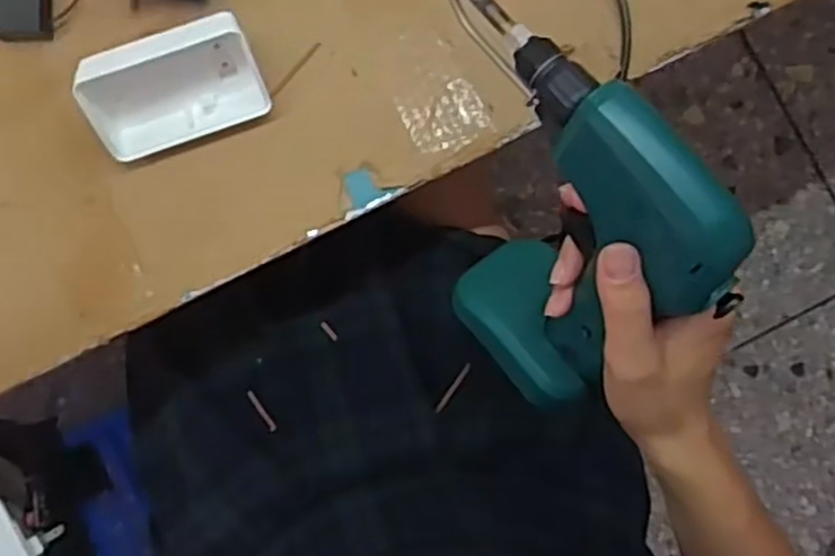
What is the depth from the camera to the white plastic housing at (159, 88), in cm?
42.1
